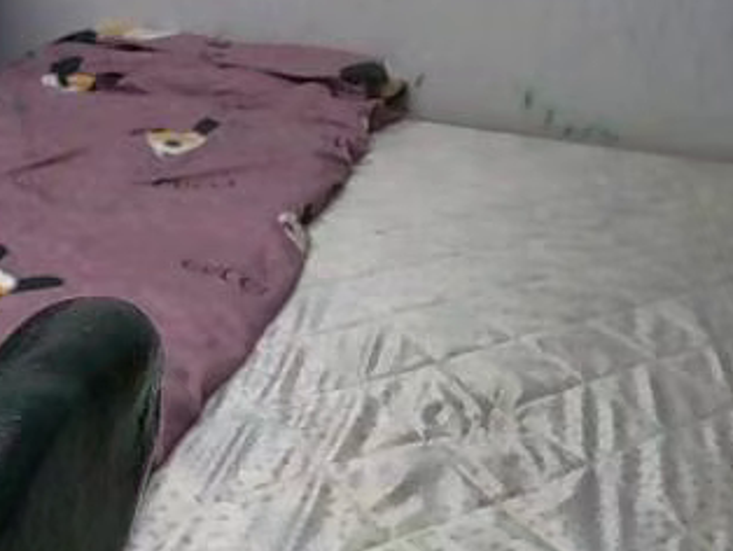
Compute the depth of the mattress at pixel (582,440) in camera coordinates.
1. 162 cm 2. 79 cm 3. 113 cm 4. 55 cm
2

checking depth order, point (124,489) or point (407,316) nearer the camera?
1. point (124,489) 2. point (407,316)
1

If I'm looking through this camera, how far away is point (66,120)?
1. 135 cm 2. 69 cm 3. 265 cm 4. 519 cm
1

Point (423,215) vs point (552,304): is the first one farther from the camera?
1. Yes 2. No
1

